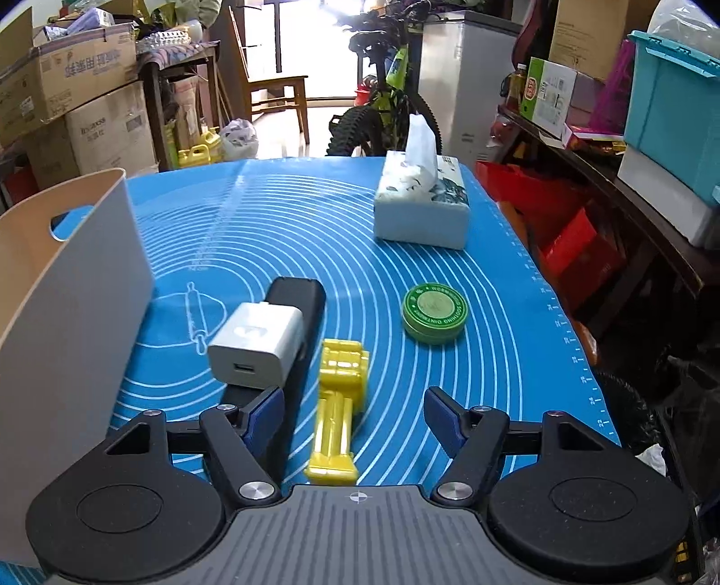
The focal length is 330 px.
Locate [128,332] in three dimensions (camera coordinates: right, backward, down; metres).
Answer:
(-0.175, -0.213, 0.012)

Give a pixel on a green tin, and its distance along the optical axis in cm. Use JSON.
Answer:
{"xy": [434, 313], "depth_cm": 23.8}

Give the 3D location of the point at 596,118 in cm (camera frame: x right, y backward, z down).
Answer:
(58.9, -56.1, -49.0)

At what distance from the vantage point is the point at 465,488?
2.30 inches

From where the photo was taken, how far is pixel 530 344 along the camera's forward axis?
243mm

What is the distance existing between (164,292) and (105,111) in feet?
3.00

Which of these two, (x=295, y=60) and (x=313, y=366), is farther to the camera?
(x=295, y=60)

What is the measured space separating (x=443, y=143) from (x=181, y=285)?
1406 millimetres

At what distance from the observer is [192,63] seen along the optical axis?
1119 mm

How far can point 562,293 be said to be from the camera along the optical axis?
2.100 ft

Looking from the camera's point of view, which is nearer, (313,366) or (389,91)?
(313,366)

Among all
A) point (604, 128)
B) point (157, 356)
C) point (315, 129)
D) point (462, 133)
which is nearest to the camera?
point (157, 356)

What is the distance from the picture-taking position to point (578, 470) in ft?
0.18

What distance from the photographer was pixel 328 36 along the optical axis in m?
2.18

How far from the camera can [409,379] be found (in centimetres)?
22.1

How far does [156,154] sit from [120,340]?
1215 mm

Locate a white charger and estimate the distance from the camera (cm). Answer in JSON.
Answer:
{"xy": [257, 344], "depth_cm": 17.6}

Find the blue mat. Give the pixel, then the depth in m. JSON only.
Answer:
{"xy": [279, 225], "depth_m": 0.347}

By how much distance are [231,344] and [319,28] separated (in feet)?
10.47

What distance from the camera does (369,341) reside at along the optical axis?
24.3 centimetres
